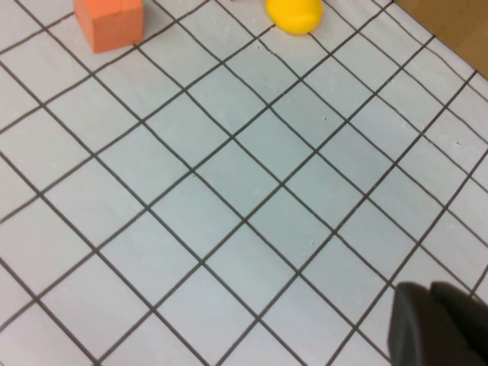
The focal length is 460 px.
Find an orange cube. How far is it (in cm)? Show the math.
Location: (109, 20)
Opposite edges: (80, 26), (142, 26)
Size in the image = 142 - 80 = 62 px
Real size ≈ 4.3 cm
Distance from the camera = focal length × real size / size in the image = 460 × 4.3 / 62 = 31.9 cm
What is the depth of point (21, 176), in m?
0.28
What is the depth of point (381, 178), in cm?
34.1
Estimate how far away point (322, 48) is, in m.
0.38
